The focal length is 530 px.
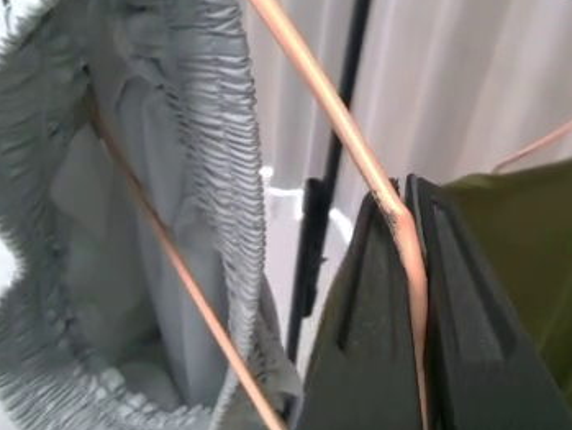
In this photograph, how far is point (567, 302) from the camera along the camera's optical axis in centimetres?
55.8

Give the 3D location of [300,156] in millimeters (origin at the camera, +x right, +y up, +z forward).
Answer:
(56, 208, 1879)

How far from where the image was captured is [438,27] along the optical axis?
127.7 cm

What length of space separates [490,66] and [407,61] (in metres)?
0.257

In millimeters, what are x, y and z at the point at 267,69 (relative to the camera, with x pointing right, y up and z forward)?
(-58, 498, 1824)

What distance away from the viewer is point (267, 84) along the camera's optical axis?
182.2cm

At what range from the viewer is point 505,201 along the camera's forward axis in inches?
18.64

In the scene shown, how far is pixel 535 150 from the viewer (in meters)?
1.178

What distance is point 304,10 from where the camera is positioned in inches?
63.15

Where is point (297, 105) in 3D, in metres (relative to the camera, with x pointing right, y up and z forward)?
(0.042, 0.370, 1.790)

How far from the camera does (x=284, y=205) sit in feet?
6.454

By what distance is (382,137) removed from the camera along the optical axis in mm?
1560

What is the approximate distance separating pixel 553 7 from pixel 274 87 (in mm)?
1002

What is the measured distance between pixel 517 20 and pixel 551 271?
2.631 feet

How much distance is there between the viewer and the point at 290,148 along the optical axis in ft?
6.220
